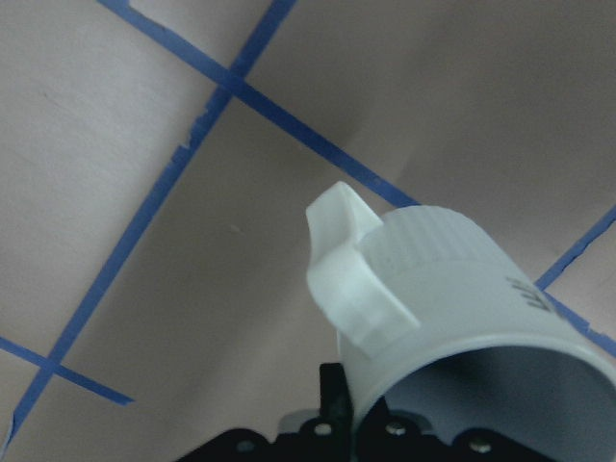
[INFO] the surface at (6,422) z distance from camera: 32.8cm
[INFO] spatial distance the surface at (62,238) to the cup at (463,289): 24.0cm
